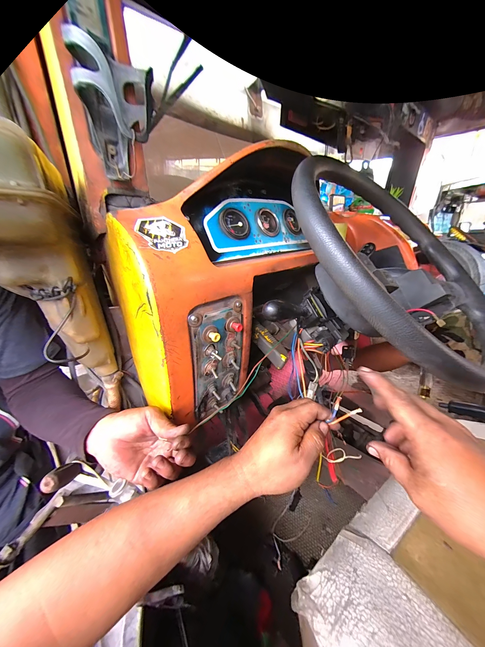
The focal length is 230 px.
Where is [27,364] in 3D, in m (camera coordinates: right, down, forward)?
(-0.354, 0.068, 0.375)

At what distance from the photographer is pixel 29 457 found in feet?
1.54

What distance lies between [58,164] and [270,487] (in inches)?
20.69

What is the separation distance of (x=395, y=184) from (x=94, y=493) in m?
1.49

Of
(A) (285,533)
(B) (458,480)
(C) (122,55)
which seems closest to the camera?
(B) (458,480)

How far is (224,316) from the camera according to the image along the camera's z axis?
341mm

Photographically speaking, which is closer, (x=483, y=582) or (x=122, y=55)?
(x=483, y=582)

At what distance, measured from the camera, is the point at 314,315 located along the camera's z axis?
0.36 meters

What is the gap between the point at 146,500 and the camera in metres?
0.25

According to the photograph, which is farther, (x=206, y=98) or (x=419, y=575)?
(x=206, y=98)

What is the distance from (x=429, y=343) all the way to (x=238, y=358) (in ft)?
0.89

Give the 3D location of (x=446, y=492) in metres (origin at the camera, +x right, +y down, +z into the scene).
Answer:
(0.167, 0.139, 0.187)

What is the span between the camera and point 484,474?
179mm

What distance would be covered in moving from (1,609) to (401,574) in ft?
1.26

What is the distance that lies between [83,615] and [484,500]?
0.34 metres

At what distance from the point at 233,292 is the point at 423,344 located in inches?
9.16

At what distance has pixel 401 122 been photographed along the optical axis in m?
0.76

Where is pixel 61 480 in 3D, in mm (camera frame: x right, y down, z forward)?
(-250, 216, 315)

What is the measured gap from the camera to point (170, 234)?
291 mm

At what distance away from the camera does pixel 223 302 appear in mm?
339

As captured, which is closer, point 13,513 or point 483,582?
point 483,582

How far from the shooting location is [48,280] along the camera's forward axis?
0.24 metres

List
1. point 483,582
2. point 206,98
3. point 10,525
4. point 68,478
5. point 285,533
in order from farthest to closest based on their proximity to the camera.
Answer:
point 206,98
point 285,533
point 10,525
point 68,478
point 483,582
